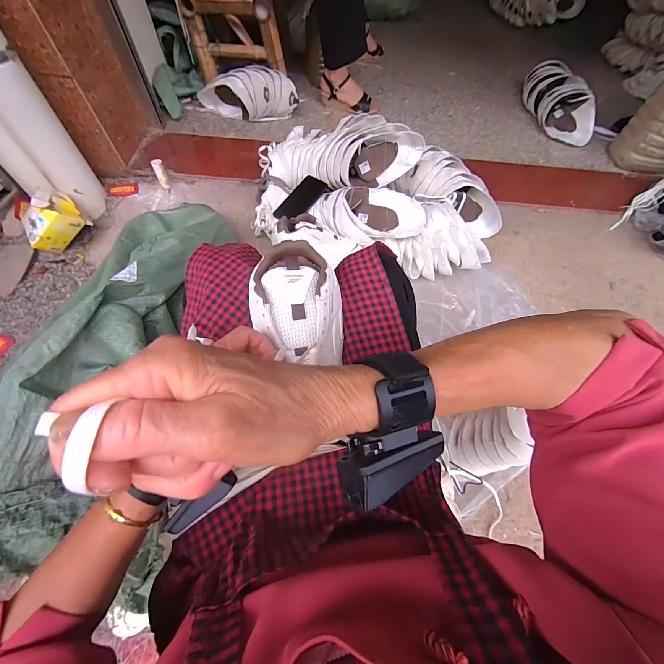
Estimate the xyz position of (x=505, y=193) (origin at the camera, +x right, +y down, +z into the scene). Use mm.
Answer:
(573, -458, 1001)

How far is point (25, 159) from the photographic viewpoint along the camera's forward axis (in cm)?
81.9

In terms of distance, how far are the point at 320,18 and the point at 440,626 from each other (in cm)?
138.8

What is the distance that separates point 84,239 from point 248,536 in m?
1.084

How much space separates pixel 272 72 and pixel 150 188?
1.832ft

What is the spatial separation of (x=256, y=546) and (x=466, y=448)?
597 mm

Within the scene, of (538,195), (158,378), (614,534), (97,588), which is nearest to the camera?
(158,378)

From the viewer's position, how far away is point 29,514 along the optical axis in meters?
0.385

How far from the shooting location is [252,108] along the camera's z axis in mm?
1032

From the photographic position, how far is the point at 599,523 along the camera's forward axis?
0.170m

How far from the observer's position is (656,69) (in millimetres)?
1226

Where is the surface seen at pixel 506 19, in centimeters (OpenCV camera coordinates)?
(91.0, -162.7, 158.1)

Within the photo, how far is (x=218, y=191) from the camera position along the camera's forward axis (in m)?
0.965

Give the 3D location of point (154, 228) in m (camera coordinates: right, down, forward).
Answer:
(-0.451, -0.263, 0.771)

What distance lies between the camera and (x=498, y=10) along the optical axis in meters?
1.587

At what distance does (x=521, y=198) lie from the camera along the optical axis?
0.995 metres

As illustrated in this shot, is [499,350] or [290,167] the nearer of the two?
[499,350]

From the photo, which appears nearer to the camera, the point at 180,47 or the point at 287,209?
the point at 287,209

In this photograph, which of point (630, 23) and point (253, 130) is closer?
point (253, 130)

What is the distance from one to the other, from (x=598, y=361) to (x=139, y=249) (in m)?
0.687

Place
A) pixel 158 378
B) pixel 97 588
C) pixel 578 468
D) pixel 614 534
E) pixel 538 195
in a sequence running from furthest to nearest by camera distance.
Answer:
1. pixel 538 195
2. pixel 97 588
3. pixel 578 468
4. pixel 614 534
5. pixel 158 378

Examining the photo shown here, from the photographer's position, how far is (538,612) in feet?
0.537

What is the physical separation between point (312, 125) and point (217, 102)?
1.137 feet
